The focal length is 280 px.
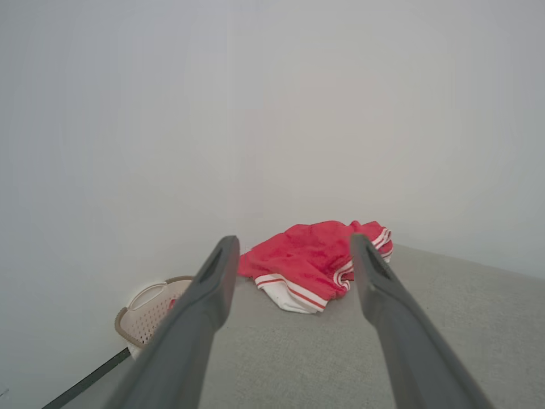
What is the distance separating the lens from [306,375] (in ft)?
0.94

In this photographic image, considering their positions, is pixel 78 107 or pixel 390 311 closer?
pixel 390 311

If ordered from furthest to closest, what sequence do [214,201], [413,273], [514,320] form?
[214,201], [413,273], [514,320]

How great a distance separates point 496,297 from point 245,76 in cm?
77.4

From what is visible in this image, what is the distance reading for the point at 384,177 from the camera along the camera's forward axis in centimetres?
67.7

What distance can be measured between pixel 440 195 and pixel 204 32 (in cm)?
74.4

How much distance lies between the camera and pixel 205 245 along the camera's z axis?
37.38 inches

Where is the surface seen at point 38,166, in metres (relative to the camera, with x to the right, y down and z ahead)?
(-0.420, -0.069, 0.524)

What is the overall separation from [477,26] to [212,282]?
0.68m

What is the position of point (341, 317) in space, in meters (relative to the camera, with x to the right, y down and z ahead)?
(0.087, 0.144, 0.352)

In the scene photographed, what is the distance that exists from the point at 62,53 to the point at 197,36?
1.113 feet

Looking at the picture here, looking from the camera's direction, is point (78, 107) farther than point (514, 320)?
Yes

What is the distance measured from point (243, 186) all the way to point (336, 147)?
1.158 feet

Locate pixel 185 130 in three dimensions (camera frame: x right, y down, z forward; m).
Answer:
(-0.237, -0.202, 0.784)

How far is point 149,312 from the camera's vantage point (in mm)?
765

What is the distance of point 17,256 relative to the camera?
521mm

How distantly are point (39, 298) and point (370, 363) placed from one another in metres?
0.61

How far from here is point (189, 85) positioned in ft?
2.50

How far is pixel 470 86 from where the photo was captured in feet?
1.71

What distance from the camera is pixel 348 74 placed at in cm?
64.4

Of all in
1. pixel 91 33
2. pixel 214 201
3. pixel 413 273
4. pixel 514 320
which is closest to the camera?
pixel 514 320

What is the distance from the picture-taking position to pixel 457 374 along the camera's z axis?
0.05 m
